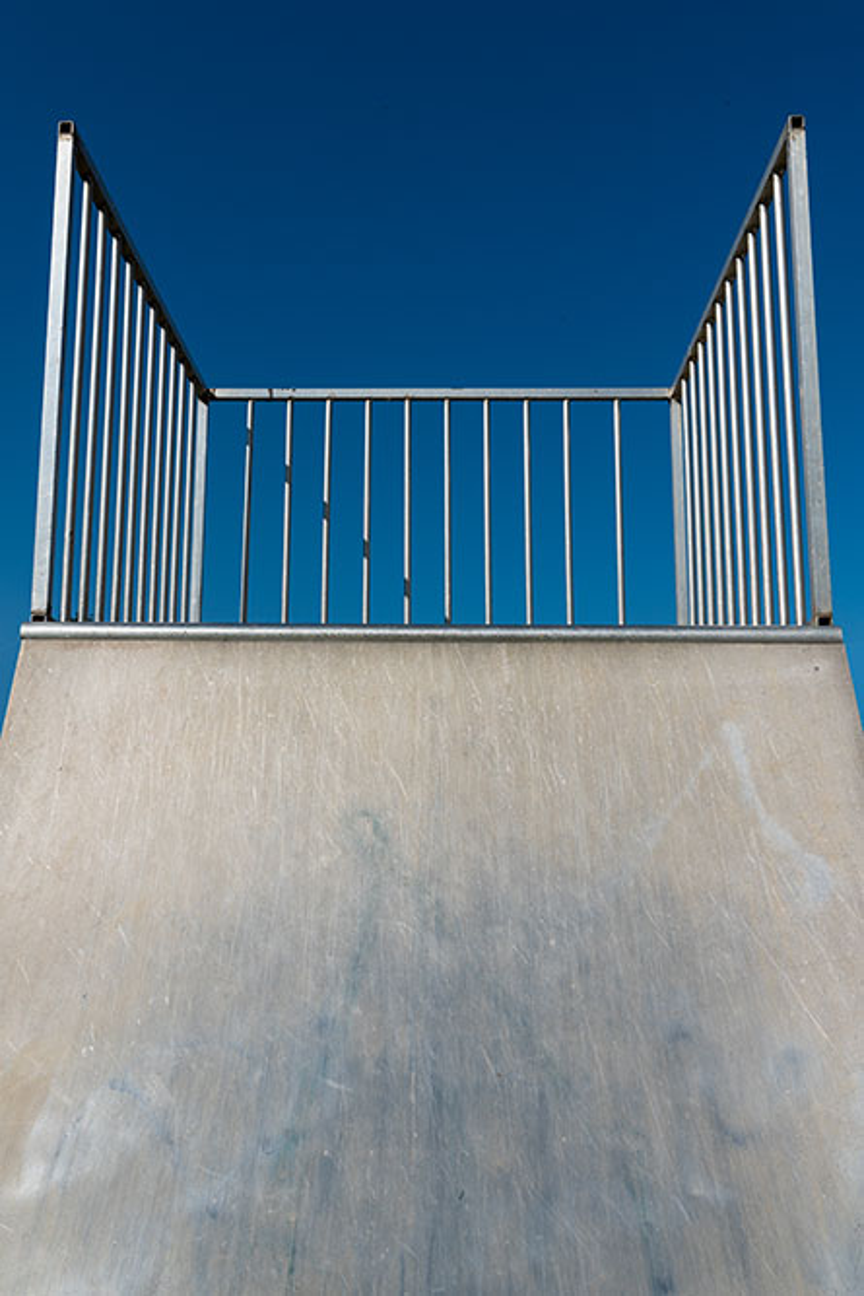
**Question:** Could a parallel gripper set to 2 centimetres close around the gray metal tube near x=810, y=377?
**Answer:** Nope.

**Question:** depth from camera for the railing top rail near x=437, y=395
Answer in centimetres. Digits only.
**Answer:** 460.4

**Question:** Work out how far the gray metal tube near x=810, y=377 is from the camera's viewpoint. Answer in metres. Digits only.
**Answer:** 3.373

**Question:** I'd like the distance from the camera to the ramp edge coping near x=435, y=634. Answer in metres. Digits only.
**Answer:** 3.234

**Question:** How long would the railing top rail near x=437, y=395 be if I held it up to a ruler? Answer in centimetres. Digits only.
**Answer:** 161.3

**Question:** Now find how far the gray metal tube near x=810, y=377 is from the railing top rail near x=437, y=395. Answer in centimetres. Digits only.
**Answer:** 156.7

